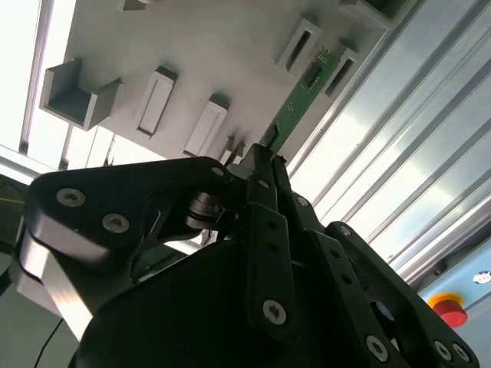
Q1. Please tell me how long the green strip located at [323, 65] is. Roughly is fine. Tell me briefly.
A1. Judging from the image, the green strip located at [323, 65] is about 6 cm long.

